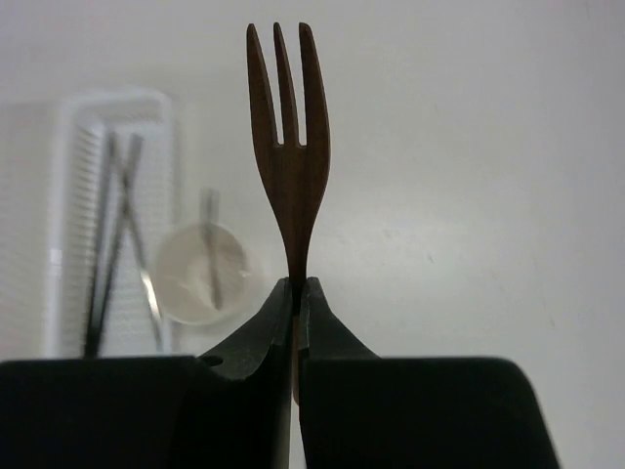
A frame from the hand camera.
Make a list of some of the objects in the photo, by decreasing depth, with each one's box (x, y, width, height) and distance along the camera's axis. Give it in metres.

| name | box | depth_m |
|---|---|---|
| metal utensil | [200, 189, 23, 121] | 0.374 |
| white plastic basket | [42, 88, 135, 269] | 0.371 |
| white cup | [150, 224, 111, 101] | 0.336 |

